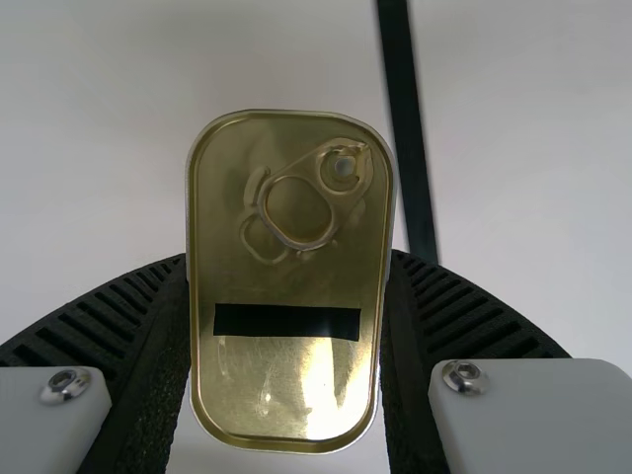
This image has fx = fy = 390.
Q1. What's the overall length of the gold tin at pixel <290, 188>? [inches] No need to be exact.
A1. 4 in

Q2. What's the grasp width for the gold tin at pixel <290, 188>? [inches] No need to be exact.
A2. 2 in

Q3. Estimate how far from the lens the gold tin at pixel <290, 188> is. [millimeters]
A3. 100 mm

